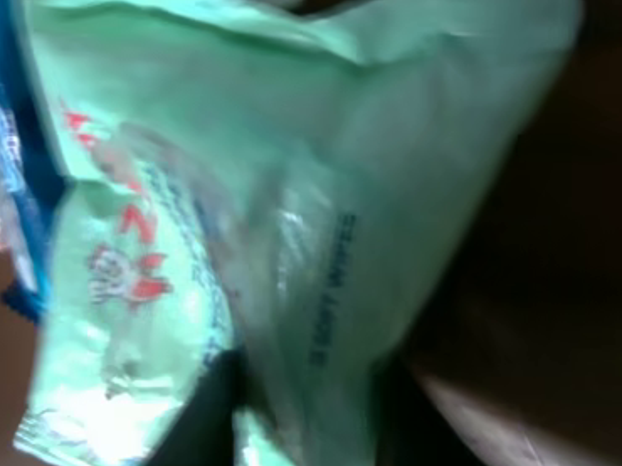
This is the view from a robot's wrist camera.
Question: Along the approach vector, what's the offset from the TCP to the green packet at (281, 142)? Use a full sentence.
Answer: Only counting the approach direction, the green packet at (281, 142) is forward of the fingertip plane by 7 mm.

